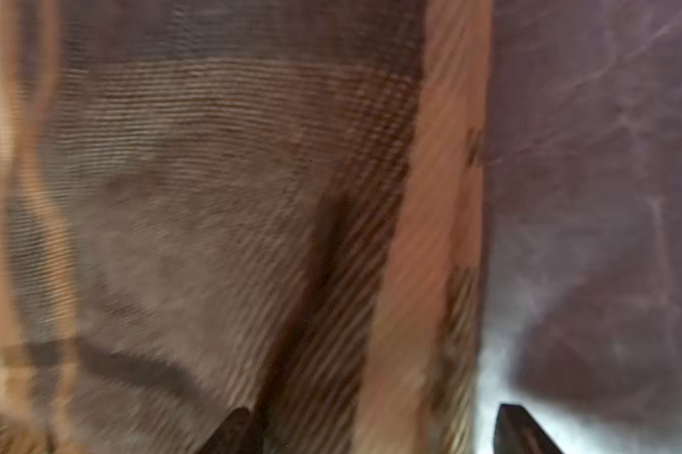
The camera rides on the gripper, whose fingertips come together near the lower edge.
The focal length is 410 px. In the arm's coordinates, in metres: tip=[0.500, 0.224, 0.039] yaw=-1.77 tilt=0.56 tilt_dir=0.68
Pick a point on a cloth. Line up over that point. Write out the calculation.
Cloth: at (170, 48)
Where the gripper would land: (375, 436)
Error right in the picture ≈ -0.050 m
Error up in the picture ≈ 0.084 m
Picture right, in the arm's axes = (cos(yaw), sin(yaw)) = (cos(-1.77), sin(-1.77)) = (-0.198, -0.980)
Picture up, in the arm's axes = (-sin(yaw), cos(yaw)) = (0.980, -0.198)
Move = error right × picture right + error up × picture up = -0.050 × (-0.198, -0.980) + 0.084 × (0.980, -0.198) = (0.092, 0.032) m
Target = tip + move = (0.500, 0.224) + (0.092, 0.032) = (0.592, 0.256) m
Distance to move = √(0.092² + 0.032²) = 0.097 m
Already lined up (within 0.02 m)? 0.097 ≥ 0.02, so no
